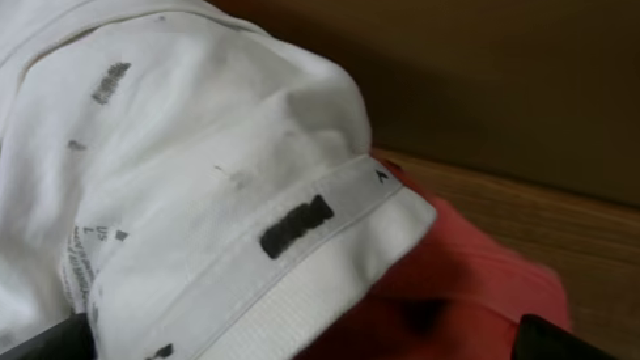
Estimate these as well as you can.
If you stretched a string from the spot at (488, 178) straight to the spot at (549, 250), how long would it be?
56 millimeters
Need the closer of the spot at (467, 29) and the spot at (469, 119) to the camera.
The spot at (467, 29)
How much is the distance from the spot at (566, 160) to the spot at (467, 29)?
110 millimeters
